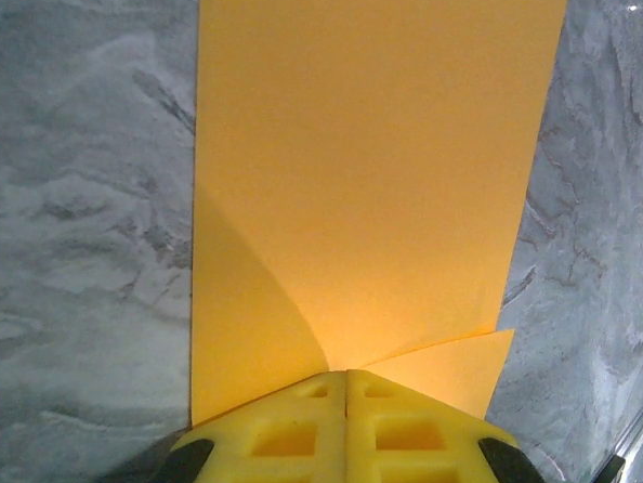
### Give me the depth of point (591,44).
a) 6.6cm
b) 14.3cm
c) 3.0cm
b

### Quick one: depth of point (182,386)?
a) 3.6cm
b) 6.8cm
b

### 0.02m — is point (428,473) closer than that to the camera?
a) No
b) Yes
a

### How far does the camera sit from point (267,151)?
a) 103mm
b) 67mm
b

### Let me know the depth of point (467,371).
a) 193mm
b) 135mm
b

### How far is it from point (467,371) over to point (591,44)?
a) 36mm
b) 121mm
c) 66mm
b

